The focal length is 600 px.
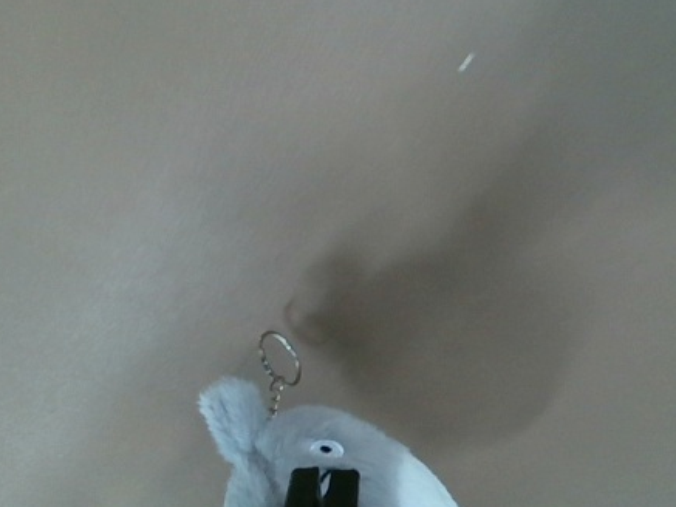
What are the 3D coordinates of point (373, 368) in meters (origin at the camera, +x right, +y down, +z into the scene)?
(0.015, 0.048, 0.244)

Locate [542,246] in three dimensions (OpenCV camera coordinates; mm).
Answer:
(76, -3, 219)

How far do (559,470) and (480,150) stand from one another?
145 mm

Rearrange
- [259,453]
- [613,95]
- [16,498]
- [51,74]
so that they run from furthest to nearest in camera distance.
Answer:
[16,498] → [51,74] → [613,95] → [259,453]

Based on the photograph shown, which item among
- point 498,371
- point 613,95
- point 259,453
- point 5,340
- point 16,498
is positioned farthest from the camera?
point 16,498

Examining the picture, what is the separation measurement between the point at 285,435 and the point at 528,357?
0.126 m

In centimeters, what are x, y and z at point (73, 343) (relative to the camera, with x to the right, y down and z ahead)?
(-11.3, 3.9, 25.9)

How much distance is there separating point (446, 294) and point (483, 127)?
64 millimetres

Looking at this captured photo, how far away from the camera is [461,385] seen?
24.3 centimetres

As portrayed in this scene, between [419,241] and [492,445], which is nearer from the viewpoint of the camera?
[419,241]

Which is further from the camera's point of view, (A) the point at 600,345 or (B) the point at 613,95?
(A) the point at 600,345

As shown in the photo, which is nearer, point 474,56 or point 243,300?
point 474,56

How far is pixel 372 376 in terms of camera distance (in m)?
0.246

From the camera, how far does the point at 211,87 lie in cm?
21.4

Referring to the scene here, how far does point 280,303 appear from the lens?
239 mm

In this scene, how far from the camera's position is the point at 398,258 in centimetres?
22.8

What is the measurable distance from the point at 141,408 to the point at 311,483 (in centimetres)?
14.4

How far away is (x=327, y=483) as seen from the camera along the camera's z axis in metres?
0.155

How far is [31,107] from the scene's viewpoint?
22.4 centimetres

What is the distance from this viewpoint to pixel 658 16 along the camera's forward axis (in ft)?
0.614

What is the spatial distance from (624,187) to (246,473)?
15.9 cm

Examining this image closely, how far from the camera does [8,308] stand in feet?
0.841

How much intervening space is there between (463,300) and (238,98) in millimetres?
112
